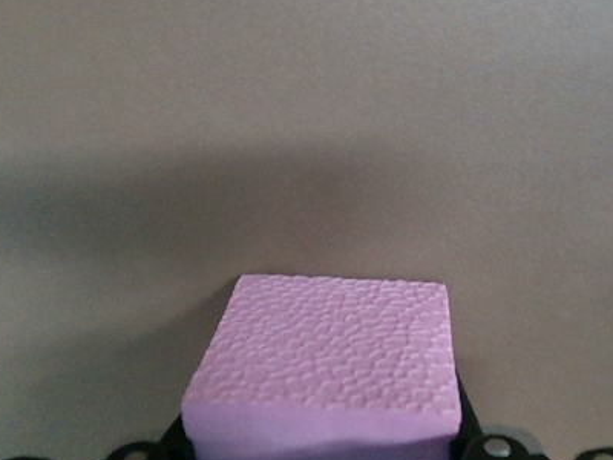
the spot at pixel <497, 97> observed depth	154 mm
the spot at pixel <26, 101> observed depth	170 mm
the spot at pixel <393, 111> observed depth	159 mm
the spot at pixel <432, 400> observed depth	121 mm
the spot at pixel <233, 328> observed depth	148 mm
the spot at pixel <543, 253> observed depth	167 mm
